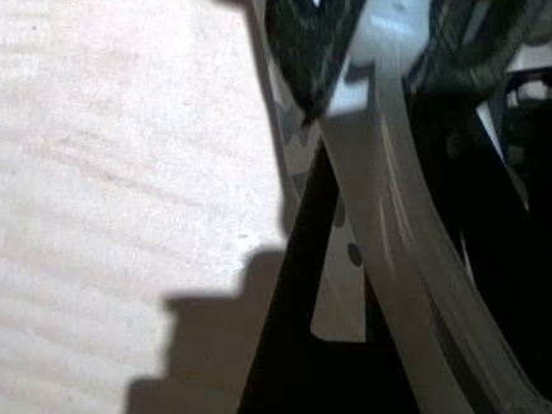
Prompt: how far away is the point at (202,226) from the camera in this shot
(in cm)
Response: 26.5

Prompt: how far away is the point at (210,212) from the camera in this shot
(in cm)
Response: 26.5

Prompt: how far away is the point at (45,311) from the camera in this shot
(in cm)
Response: 26.1

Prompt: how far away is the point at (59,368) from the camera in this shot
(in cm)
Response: 26.0

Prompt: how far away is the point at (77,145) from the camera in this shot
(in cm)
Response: 26.6

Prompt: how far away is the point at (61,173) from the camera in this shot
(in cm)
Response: 26.5

